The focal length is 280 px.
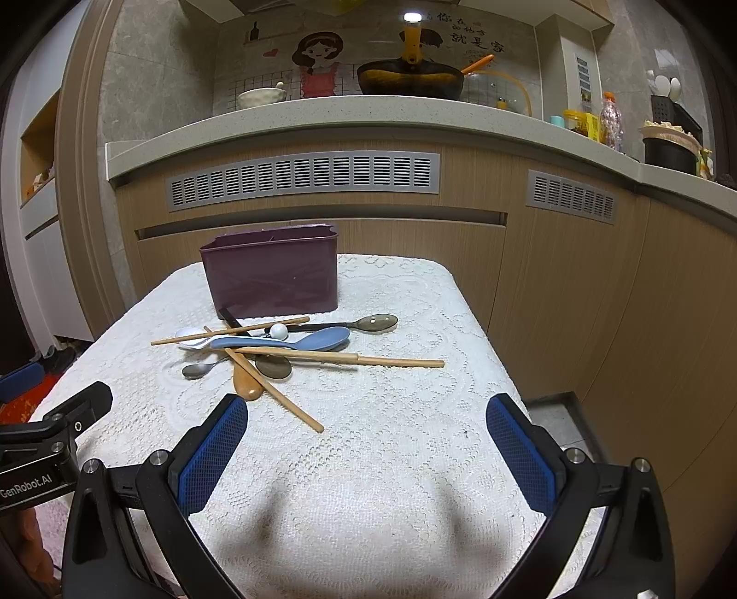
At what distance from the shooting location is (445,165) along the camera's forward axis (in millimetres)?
475

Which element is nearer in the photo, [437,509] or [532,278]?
[437,509]

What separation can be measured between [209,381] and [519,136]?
63.4 centimetres

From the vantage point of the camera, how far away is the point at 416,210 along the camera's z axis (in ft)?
1.739

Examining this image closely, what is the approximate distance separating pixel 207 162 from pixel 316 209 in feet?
0.879

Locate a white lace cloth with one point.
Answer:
(392, 437)

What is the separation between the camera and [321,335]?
1.059 ft

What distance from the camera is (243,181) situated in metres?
0.492

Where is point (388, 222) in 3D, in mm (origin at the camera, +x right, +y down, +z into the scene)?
(41, -175, 536)

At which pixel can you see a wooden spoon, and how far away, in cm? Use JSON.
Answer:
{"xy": [246, 379], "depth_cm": 25.5}

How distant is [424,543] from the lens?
133mm

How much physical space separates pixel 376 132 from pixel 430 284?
0.301 meters

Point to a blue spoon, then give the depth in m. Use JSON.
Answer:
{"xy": [286, 342], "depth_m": 0.310}

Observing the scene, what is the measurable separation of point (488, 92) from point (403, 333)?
101.4cm

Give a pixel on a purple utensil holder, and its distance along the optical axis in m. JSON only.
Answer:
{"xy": [272, 276], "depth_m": 0.354}

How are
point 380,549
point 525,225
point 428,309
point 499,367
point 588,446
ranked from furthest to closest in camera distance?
point 588,446 > point 525,225 > point 428,309 > point 499,367 > point 380,549

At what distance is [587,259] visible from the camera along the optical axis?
21.28 inches

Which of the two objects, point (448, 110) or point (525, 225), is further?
point (525, 225)

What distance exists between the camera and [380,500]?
0.539ft

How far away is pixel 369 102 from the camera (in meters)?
0.401

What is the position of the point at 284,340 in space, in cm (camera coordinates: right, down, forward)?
(-10.0, 3.4, 33.4)
